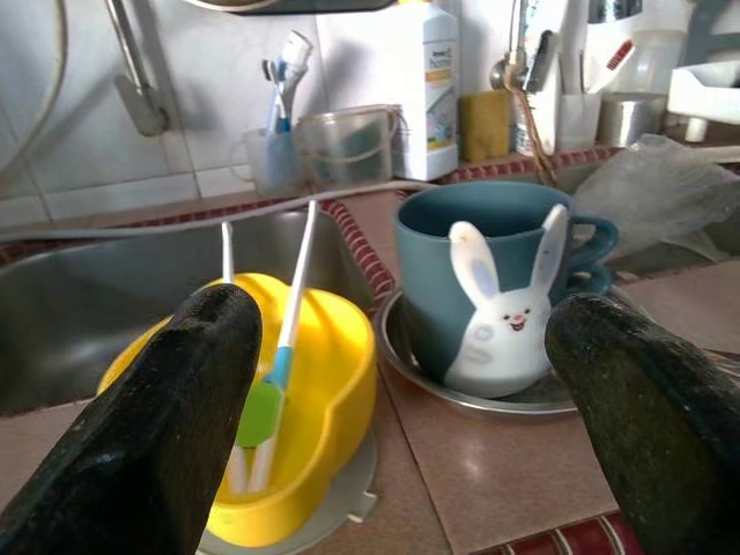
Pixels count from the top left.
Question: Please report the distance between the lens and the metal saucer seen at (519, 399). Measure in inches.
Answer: ~9.0 inches

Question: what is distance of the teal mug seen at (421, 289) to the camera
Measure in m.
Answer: ~0.216 meters

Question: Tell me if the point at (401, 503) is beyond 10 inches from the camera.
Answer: nope

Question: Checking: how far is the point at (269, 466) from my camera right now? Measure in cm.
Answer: ~18.2 centimeters

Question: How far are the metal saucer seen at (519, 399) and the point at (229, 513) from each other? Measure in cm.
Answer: ~14.7 centimeters

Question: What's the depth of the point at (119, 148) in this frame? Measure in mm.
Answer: ~579 millimeters

